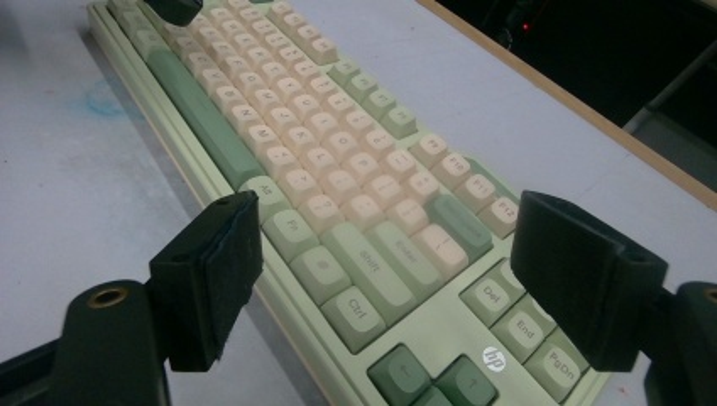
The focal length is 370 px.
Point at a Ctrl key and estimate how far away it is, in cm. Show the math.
Position in the image: (357, 322)
Opposite edges: (336, 294), (371, 340)
Size in the image = sqrt((371 - 336)**2 + (340 - 294)**2) = 58 px
Physical size ~ 2.2 cm
Distance from the camera = focal length * physical size / size in the image = 370 * 2.2 / 58 = 14.0 cm
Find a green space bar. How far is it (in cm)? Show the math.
Position in the image: (230, 154)
Opposite edges: (190, 125), (216, 106)
Size in the image = sqrt((216 - 190)**2 + (125 - 106)**2) = 32 px
Physical size ~ 1.7 cm
Distance from the camera = focal length * physical size / size in the image = 370 * 1.7 / 32 = 19.7 cm
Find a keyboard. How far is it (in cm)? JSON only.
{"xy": [416, 327], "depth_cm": 15.4}
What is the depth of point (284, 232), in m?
0.161
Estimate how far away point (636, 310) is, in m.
0.068
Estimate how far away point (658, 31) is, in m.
1.283
